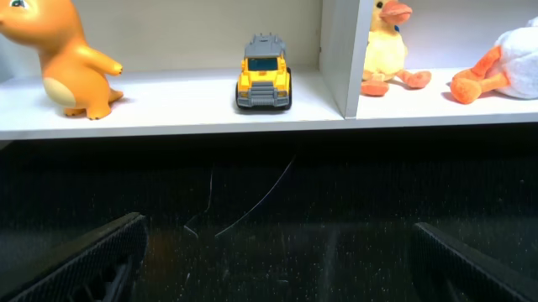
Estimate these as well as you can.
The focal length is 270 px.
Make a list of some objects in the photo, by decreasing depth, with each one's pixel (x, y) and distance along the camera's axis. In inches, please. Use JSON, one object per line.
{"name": "yellow plush duck", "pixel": [386, 54], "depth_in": 13.0}
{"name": "white orange plush toy", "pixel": [510, 68], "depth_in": 11.5}
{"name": "orange dinosaur figurine", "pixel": [73, 72], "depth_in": 11.4}
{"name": "yellow toy truck", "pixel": [265, 79], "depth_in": 11.1}

